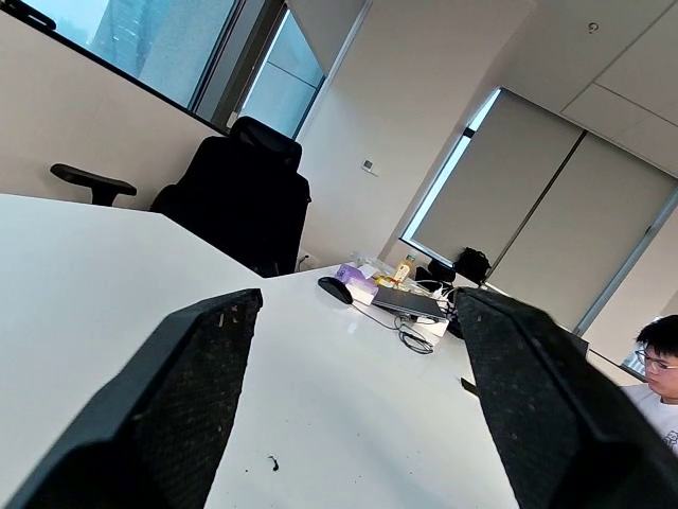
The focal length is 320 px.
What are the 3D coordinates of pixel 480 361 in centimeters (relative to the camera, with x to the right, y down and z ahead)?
(3.3, 2.2, 8.3)

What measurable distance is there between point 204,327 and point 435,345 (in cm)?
89.2

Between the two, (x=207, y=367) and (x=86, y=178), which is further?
(x=86, y=178)

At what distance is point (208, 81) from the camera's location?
156.8 cm

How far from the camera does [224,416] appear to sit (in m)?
0.077

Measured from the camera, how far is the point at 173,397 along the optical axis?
0.057 meters

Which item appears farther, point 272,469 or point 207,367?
point 272,469

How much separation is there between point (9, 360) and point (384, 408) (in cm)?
36.1

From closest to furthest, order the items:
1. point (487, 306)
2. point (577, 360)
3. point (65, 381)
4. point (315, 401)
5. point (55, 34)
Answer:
point (577, 360) → point (487, 306) → point (65, 381) → point (315, 401) → point (55, 34)

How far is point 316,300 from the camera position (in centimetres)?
67.8

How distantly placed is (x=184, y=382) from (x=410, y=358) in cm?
65.1

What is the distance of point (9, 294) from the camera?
25.9 centimetres

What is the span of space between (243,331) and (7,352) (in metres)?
0.238

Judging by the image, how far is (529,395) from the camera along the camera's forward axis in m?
0.062

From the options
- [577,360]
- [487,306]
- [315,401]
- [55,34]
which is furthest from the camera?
[55,34]

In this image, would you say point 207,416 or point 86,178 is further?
point 86,178

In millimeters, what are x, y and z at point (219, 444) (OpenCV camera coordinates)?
(-30, 39, 75)

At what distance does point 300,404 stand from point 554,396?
1.023ft

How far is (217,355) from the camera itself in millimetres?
73

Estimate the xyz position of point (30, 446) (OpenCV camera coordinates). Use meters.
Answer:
(-0.173, 0.092, 0.171)

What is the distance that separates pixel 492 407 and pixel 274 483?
0.717 ft

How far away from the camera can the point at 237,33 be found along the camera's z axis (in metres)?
1.532

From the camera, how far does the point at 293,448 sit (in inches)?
10.88
